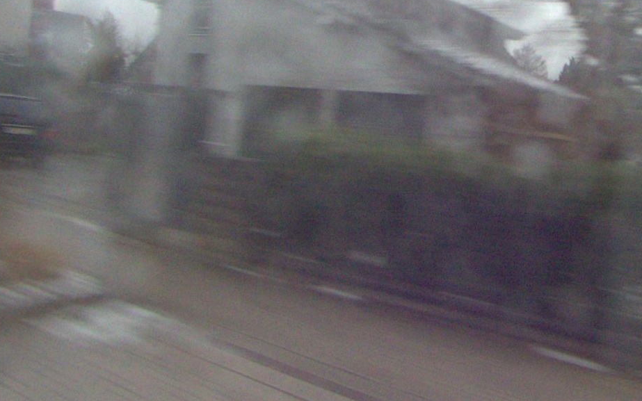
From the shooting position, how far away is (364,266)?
21.7 ft

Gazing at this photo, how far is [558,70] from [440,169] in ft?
14.1

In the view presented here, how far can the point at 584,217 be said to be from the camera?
5.14 metres

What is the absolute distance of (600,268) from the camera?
514 cm

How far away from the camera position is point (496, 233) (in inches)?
225

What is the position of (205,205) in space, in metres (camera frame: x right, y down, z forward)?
(-1.15, 0.04, 7.45)

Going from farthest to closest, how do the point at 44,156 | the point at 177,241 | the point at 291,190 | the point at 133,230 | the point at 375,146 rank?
the point at 44,156 → the point at 133,230 → the point at 177,241 → the point at 291,190 → the point at 375,146

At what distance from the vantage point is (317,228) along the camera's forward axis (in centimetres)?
705

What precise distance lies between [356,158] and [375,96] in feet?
25.3

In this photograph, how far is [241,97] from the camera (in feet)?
56.2

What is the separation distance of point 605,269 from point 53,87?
20.1m

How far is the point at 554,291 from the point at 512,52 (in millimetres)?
4445

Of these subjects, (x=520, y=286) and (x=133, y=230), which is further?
(x=133, y=230)

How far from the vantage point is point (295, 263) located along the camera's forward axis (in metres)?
6.93

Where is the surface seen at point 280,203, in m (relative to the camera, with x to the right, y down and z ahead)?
(-0.40, 0.03, 7.42)

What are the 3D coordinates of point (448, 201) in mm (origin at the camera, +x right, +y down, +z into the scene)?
(1137, 14, 6001)

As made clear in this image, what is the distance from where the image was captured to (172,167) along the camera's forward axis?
776cm

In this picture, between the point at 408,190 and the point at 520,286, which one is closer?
the point at 520,286

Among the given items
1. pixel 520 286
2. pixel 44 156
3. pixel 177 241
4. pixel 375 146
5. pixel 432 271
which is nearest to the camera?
pixel 520 286

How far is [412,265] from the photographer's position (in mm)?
6361

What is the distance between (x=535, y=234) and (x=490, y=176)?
639 mm

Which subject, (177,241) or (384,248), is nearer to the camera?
(384,248)

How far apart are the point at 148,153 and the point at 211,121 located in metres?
1.05
